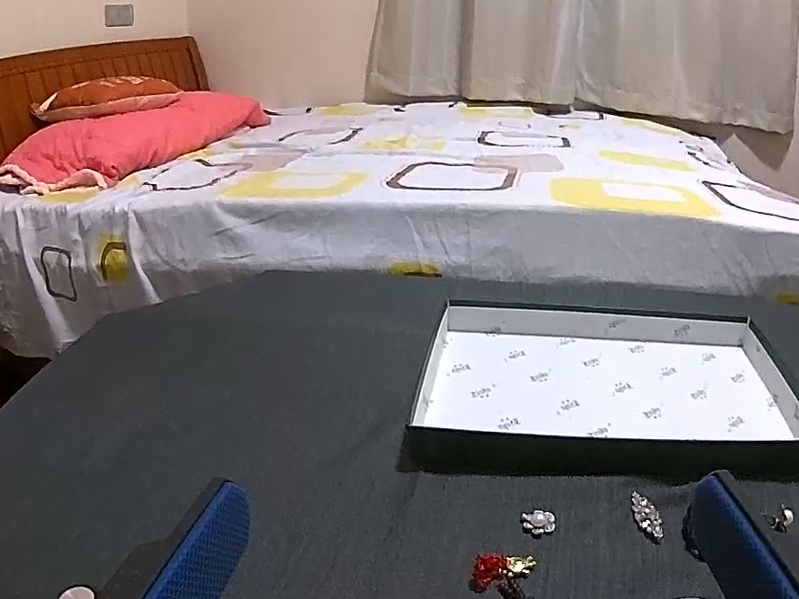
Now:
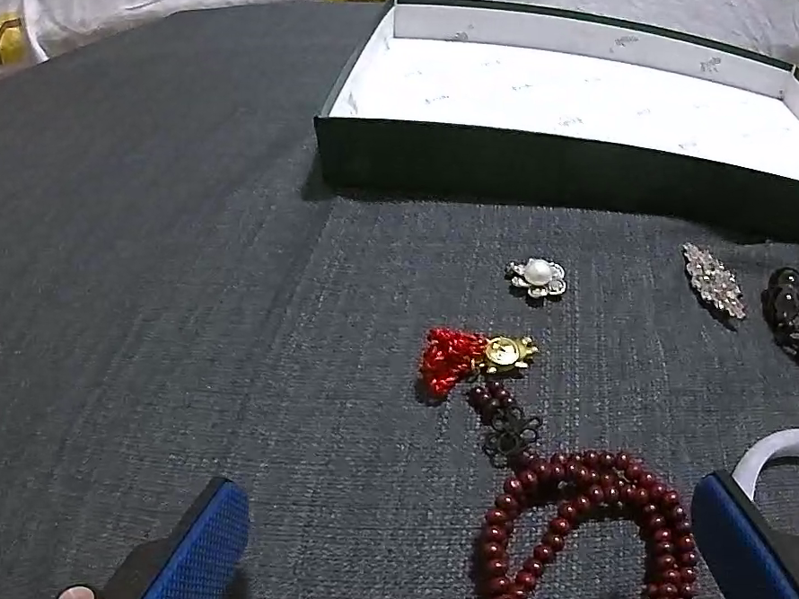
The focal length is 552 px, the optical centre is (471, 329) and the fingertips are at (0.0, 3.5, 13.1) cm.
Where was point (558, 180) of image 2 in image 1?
[555, 462]
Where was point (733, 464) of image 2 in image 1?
out of view
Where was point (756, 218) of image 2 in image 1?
[689, 466]
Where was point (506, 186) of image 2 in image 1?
[523, 465]
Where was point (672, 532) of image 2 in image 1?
out of view
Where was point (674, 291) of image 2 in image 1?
[622, 522]
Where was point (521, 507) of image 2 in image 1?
out of view
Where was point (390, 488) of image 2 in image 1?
out of view
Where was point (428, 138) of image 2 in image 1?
[476, 441]
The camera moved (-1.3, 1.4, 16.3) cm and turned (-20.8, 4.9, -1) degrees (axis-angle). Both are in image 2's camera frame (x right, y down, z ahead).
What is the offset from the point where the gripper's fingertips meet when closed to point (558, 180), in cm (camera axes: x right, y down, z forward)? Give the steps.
Same point in image 1: (555, 462)
Lens distortion: too large to triangulate
Depth by eye ≈ 23.0 cm
Right of the camera ≈ 3.8 cm
Down from the camera ≈ -6.4 cm
From the fingertips = (right, down, depth) − fingertips = (3.8, -6.4, 23.0) − (0.0, 3.5, 13.1) = (3.8, -9.9, 9.9) cm
Would closing now pinch that exact spot? no
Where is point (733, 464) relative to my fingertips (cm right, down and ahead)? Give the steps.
Same point in image 1: out of view, so can't triangulate
Depth by eye ≈ 16.2 cm
Right of the camera ≈ 8.6 cm
Down from the camera ≈ 4.4 cm
From the fingertips = (right, down, depth) − fingertips = (8.6, 4.4, 16.2) − (0.0, 3.5, 13.1) = (8.6, 0.9, 3.1) cm
Would closing now pinch that exact spot? no
